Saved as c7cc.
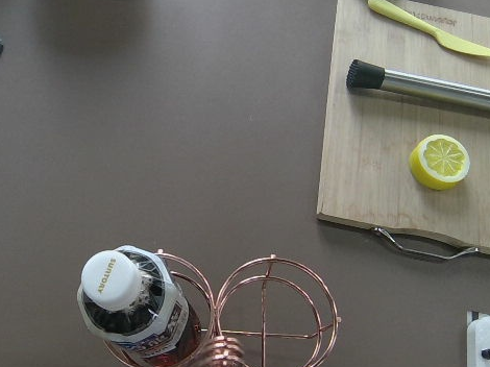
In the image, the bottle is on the left.
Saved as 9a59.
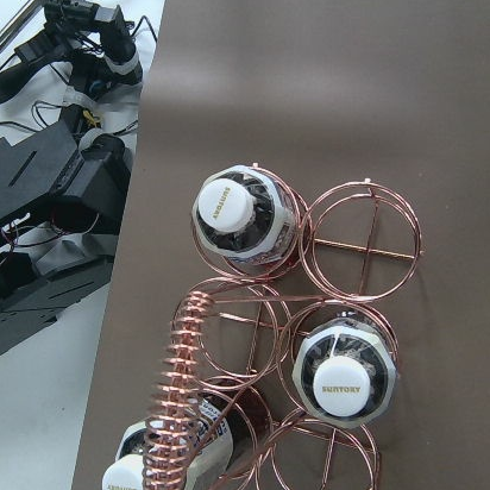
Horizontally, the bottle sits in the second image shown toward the right.
